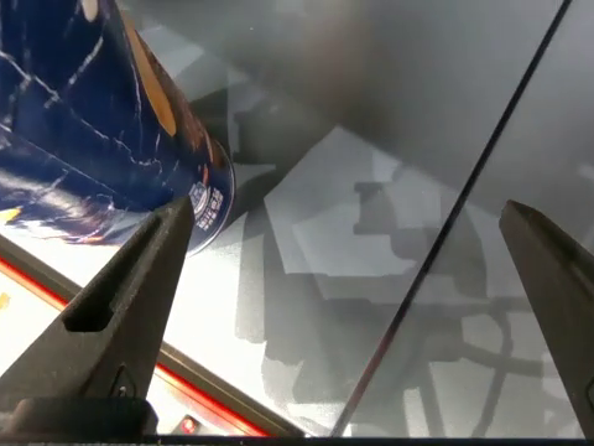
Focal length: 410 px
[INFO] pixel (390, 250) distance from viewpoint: 8 inches
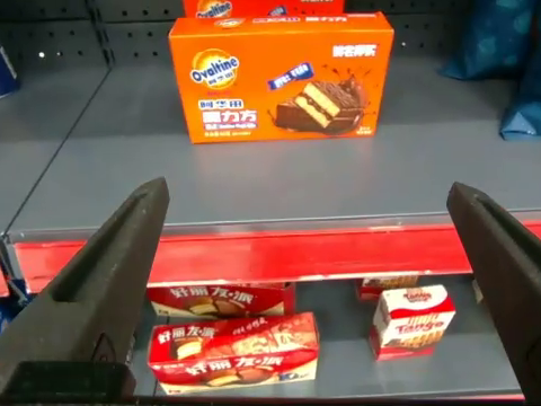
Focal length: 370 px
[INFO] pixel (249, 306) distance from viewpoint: 23 inches
